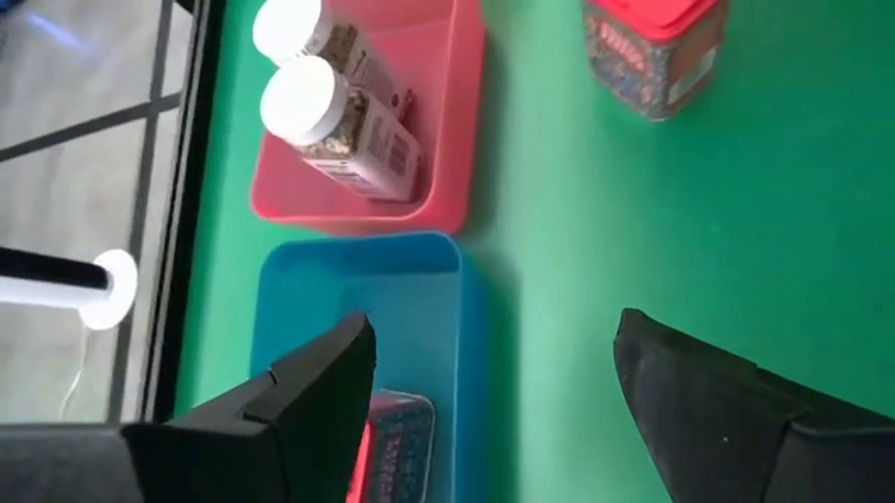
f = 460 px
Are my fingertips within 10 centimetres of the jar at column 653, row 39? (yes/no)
No.

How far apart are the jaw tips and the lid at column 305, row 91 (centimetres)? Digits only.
18.1

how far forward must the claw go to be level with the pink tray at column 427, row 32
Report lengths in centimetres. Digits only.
29.6

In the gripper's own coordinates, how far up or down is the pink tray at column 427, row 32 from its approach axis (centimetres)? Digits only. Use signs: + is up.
10.0

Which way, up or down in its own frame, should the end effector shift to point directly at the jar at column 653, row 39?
up

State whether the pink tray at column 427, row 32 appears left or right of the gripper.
left

